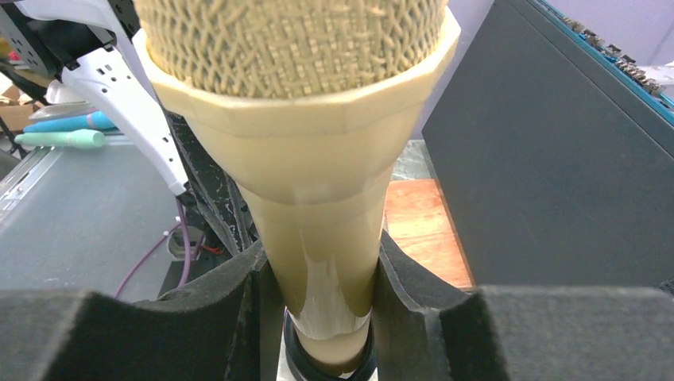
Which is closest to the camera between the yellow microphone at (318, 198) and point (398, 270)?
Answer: Pretty sure it's the yellow microphone at (318, 198).
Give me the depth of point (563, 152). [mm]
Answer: It's 368 mm away.
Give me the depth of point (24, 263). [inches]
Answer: The camera is 22.8 in from point (24, 263).
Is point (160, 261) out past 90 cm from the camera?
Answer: no
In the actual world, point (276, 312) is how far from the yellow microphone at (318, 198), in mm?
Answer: 64 mm or so.
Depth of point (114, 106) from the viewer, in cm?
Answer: The depth is 41.5 cm.
